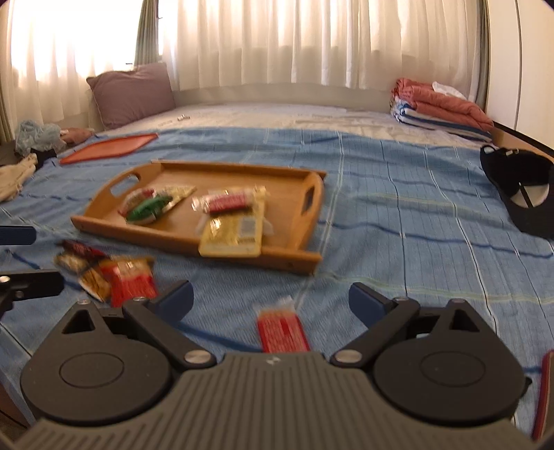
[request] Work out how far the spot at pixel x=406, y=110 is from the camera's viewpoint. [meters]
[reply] 1.078m
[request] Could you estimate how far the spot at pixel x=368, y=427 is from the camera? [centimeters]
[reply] 3.3cm
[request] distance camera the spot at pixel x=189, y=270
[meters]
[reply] 0.266m
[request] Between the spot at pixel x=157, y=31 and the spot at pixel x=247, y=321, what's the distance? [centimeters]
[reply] 209.5cm
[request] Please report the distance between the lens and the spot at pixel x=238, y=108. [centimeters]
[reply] 139.4cm
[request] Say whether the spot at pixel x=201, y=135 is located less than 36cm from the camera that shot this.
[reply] no
